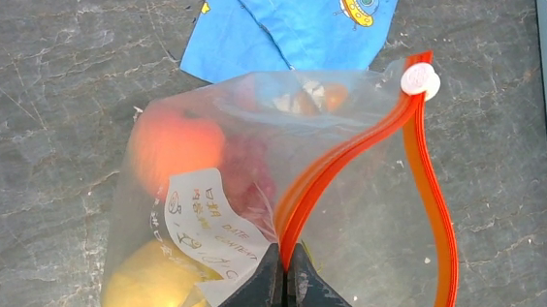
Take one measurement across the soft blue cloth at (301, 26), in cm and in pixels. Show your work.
Physical size ≈ 20.2 cm
Endpoints: (196, 26), (389, 26)
Size in the image = 389 - 196 = 193 px
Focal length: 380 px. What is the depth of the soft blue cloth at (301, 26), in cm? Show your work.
Distance from the camera = focal length × physical size / size in the image = 380 × 20.2 / 193 = 39.8 cm
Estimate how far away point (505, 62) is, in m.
0.48
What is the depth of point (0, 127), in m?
0.31
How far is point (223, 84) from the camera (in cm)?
36.4
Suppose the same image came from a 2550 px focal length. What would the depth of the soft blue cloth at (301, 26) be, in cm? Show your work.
Distance from the camera = focal length × physical size / size in the image = 2550 × 20.2 / 193 = 266.9 cm
